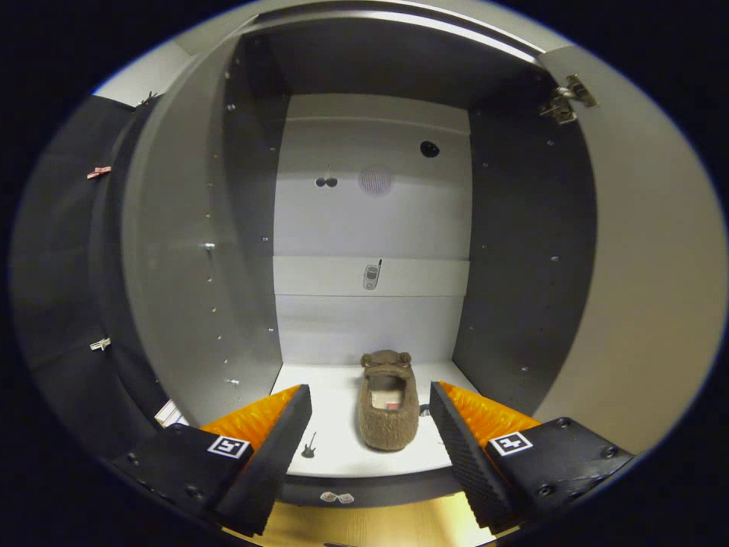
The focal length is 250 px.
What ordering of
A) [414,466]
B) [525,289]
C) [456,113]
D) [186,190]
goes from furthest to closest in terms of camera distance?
[456,113] > [525,289] > [414,466] > [186,190]

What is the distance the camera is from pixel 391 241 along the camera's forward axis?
408 millimetres

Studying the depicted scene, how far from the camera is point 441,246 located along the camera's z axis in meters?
0.41

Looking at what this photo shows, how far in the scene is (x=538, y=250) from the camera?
24.9 cm

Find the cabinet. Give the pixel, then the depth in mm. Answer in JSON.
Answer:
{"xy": [367, 189], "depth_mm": 390}

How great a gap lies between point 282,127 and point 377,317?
426 millimetres

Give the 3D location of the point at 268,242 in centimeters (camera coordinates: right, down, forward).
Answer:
(-14.9, -5.6, 36.4)

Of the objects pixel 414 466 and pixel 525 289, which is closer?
pixel 414 466

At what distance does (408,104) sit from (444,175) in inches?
7.20

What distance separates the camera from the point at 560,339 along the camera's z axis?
19.9 cm

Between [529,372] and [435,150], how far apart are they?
1.403ft

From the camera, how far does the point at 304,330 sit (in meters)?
0.42

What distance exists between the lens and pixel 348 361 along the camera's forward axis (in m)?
0.44

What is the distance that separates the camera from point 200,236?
173 millimetres

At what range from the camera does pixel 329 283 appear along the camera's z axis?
413mm

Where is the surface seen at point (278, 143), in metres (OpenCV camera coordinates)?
(-0.147, -0.253, 0.349)

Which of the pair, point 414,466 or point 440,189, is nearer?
point 414,466

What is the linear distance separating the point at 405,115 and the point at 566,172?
1.026 ft
